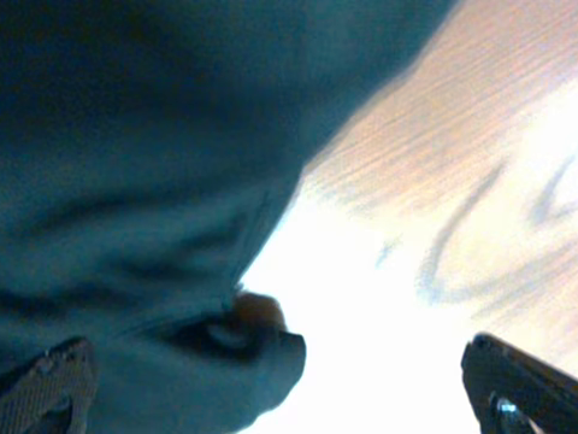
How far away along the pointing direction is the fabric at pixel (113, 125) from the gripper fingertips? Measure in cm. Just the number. 10.9
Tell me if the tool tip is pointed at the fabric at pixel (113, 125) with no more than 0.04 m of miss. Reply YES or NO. NO.
